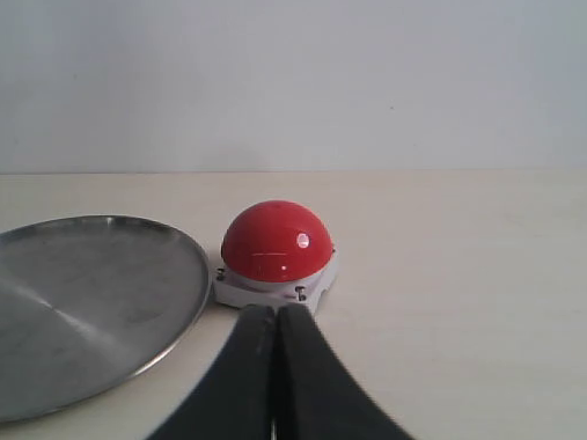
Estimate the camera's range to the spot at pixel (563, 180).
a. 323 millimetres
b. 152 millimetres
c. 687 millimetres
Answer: c. 687 millimetres
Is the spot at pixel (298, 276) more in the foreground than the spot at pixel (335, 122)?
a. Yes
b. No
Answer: a. Yes
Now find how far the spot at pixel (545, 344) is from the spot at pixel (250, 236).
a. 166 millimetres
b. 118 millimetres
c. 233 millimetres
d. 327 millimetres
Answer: c. 233 millimetres
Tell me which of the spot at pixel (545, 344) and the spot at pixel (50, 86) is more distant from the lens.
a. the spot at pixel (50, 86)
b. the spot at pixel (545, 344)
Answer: a. the spot at pixel (50, 86)
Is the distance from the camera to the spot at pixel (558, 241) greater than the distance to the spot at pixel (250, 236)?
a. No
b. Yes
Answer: b. Yes
